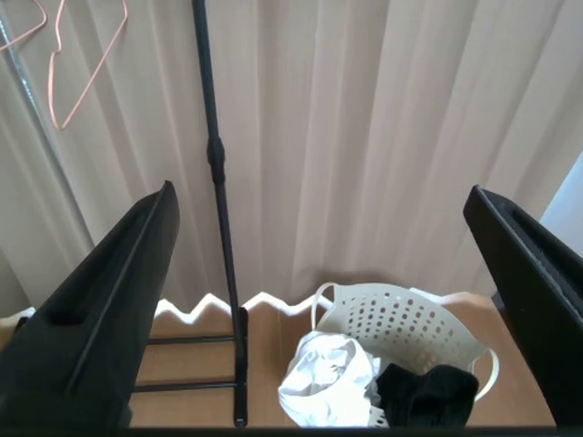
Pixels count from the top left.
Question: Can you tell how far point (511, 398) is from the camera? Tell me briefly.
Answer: 1280 millimeters or so.

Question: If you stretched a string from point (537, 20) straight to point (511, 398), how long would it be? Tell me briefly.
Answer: Just about 1120 millimeters.

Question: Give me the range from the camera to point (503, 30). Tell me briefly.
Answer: It's 854 millimeters away.

